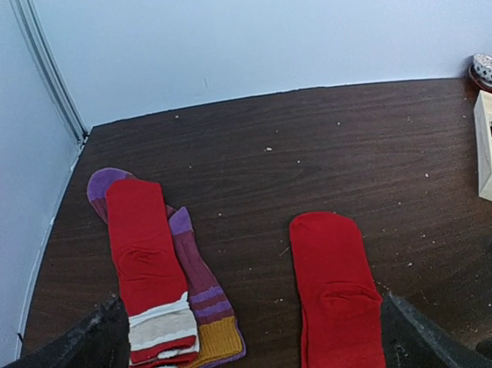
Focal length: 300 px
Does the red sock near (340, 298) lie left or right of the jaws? right
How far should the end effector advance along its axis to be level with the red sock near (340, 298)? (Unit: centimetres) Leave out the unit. 12.6
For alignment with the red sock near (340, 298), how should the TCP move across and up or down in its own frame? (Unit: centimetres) right by 8.7, down by 14.7
